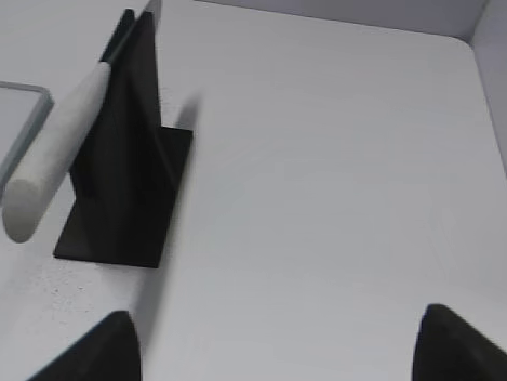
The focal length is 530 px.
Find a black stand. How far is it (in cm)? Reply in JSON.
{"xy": [127, 172], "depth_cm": 39.0}
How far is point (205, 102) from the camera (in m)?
0.527
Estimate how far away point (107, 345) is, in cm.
9.9
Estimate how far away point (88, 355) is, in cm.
9.4
